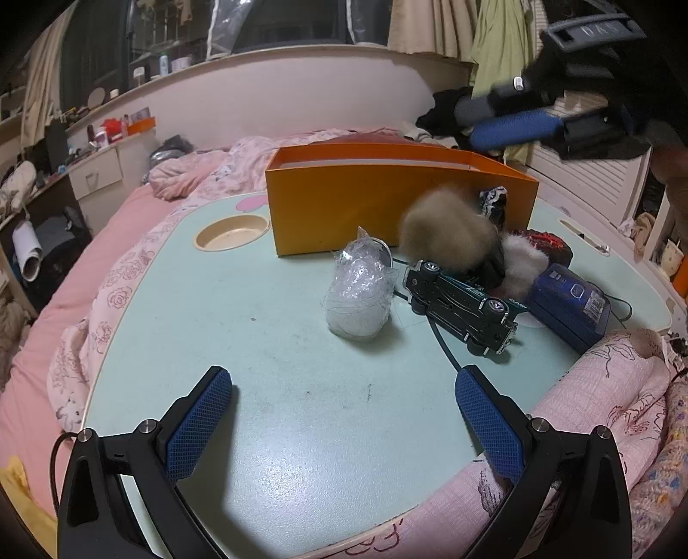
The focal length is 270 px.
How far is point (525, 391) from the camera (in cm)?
10.3
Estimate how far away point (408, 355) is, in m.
0.126
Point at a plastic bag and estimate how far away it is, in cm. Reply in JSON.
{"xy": [357, 303], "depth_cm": 11.7}
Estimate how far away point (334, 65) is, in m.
1.006
